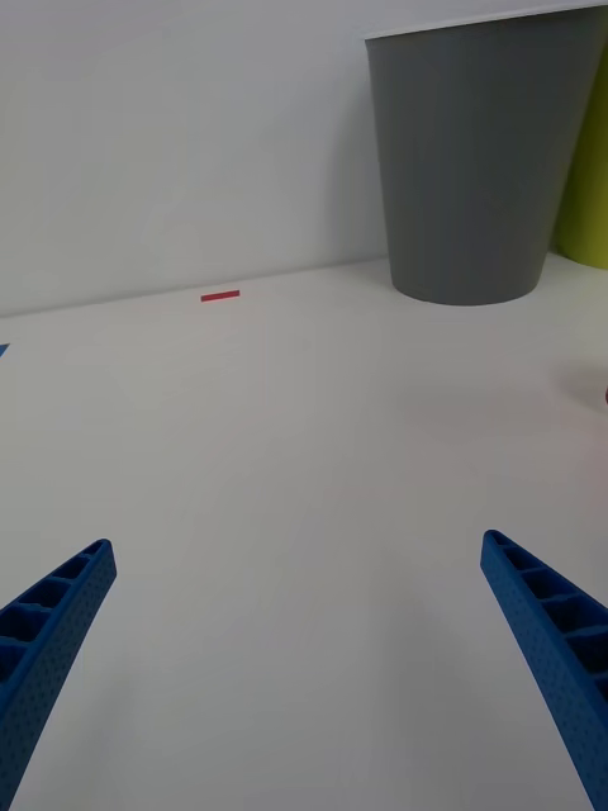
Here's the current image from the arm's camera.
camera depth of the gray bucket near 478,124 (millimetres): 393
